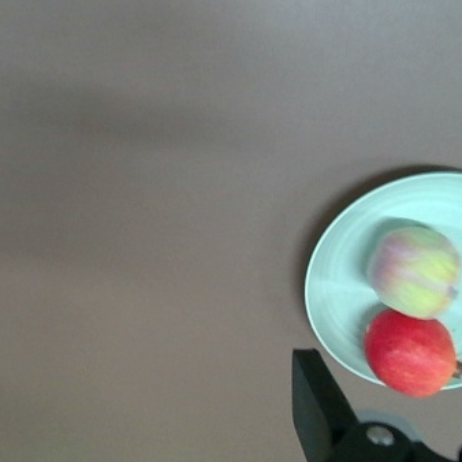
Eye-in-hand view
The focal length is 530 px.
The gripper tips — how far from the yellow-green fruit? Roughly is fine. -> 13in
